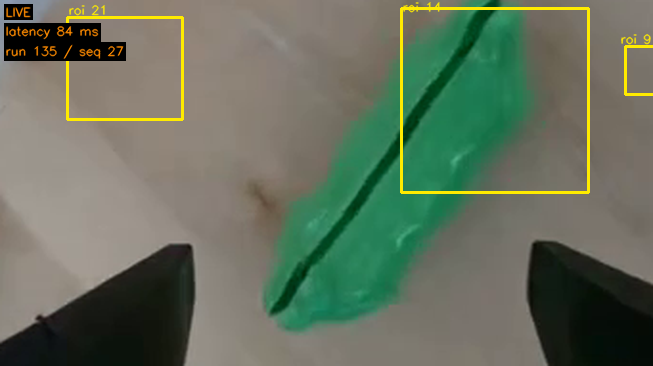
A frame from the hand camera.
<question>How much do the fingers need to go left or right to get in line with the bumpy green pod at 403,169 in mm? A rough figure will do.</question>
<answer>right by 12 millimeters</answer>
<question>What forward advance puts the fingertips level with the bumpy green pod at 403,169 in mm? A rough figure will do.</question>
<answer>roughly 30 millimeters</answer>
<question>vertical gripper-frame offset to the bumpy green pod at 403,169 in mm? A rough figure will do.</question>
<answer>up by 7 millimeters</answer>
